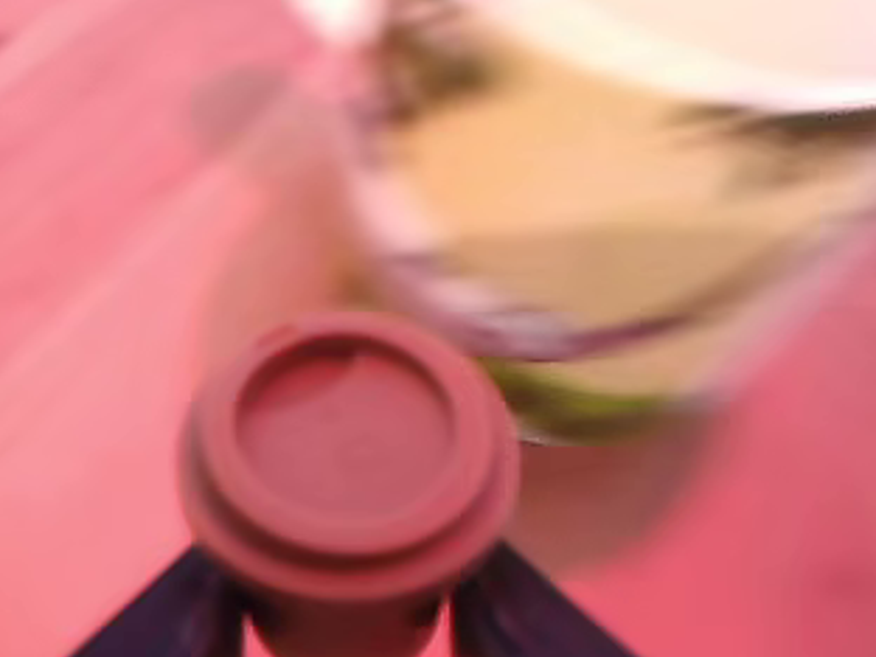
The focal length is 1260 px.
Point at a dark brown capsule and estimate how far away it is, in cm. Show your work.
Position in the image: (349, 470)
Edge pixels: (245, 585), (470, 360)
Size in pixels = √((470 − 245)² + (585 − 360)²) = 318 px
Real size ≈ 2.6 cm
Distance = focal length × real size ÷ size in pixels = 1260 × 2.6 ÷ 318 = 10.3 cm
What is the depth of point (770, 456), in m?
0.200
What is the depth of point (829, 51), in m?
0.187
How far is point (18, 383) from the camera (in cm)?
19.3
